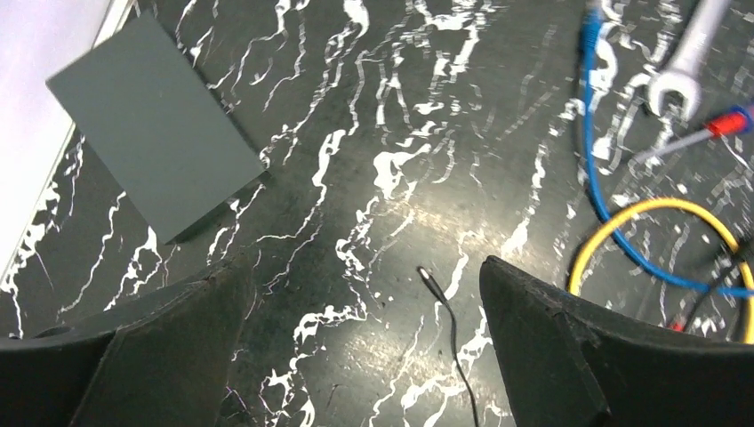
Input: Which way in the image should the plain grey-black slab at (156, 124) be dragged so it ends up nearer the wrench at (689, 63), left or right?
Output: right
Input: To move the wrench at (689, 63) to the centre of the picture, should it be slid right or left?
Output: left
